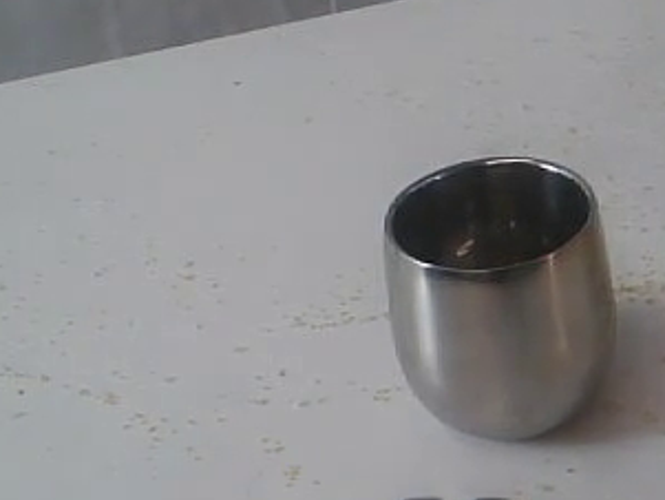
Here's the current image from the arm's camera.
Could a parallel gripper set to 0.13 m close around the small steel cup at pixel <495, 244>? yes
